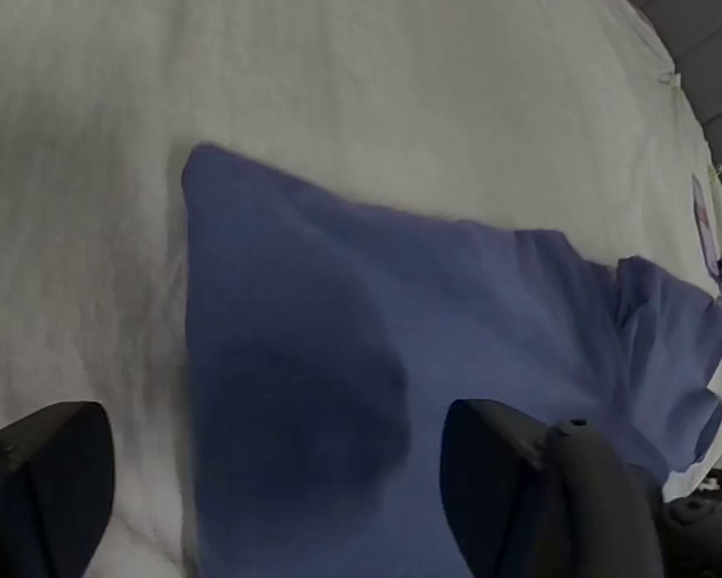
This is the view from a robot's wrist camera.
Looking through the camera, the surface at [195, 387] is about 128mm away.
The distance from the camera to the surface at [594, 130] comes out to 403mm.
Seen from the camera, of the surface at [405, 44] and the surface at [170, 238] the further one is the surface at [405, 44].
Measured point to point, the surface at [427, 158] and the surface at [195, 387] are 157mm apart.
Measured point to point, the surface at [405, 44] and the surface at [594, 130] are 255mm apart.
The surface at [69, 544] sits 77mm from the camera.
The surface at [427, 158] lies at roughly 226mm from the camera.
The estimated depth of the surface at [104, 176] from the camera is 123mm.
